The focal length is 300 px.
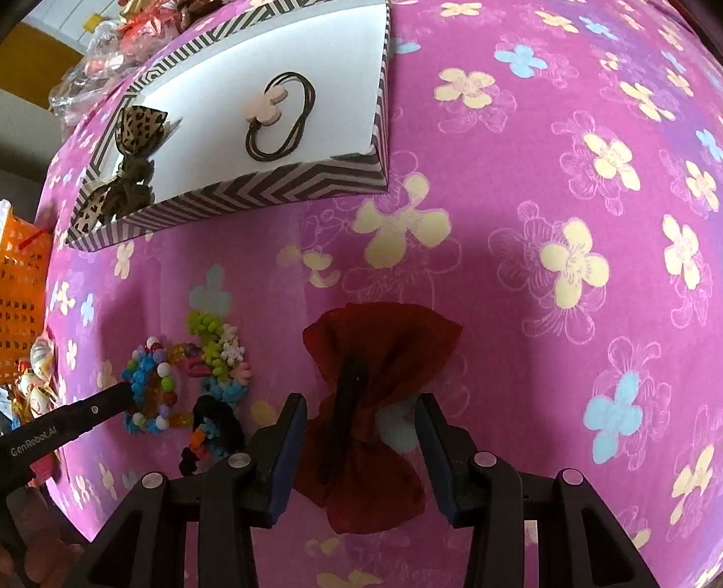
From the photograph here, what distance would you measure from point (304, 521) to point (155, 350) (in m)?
0.138

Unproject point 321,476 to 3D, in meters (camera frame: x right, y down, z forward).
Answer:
(-0.017, 0.079, 0.113)

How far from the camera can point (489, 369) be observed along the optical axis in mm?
118

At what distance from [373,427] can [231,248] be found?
127 mm

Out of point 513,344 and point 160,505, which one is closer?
point 160,505

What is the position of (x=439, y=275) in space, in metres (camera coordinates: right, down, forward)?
(0.034, -0.008, 0.131)

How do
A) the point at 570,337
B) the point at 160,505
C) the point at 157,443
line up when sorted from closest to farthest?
1. the point at 160,505
2. the point at 570,337
3. the point at 157,443

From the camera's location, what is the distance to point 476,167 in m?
0.135

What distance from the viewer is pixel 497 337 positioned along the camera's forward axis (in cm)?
11.9

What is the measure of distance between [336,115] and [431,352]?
0.146 m

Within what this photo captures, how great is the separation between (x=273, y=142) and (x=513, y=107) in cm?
14.7

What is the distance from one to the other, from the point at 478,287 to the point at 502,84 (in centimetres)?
13.4

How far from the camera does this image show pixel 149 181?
8.23 inches

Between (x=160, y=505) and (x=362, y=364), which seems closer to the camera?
(x=160, y=505)

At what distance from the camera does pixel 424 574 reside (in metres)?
0.103

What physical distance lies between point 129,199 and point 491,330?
0.909 ft

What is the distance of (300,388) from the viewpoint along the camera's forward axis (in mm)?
139

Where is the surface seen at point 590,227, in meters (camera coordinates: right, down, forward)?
(0.111, -0.036, 0.114)

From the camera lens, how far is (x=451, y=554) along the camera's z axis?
0.335ft

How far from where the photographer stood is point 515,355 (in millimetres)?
116

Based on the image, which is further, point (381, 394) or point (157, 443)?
point (157, 443)

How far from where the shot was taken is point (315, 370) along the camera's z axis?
139 mm

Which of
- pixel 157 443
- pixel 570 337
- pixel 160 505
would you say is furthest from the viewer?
pixel 157 443
